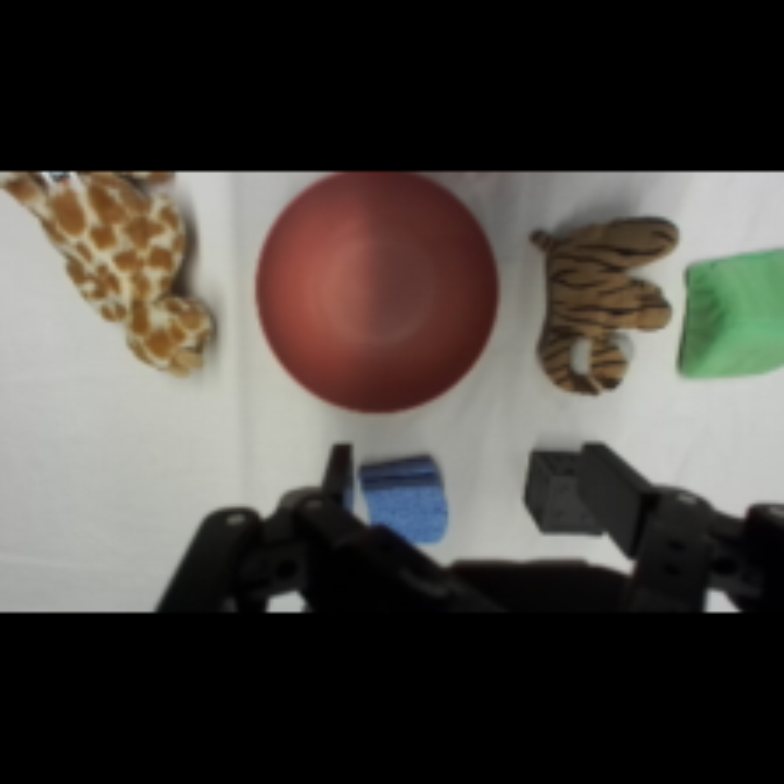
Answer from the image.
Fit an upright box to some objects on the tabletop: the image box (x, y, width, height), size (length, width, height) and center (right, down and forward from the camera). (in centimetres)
1. tiger plush toy: [532, 217, 147, 179], [12.4, 7.7, 7.6], [15.8, -6.4, 33.0] cm
2. red bowl: [259, 172, 241, 241], [17.4, 17.3, 5.3], [-1.1, -7.7, 34.3] cm

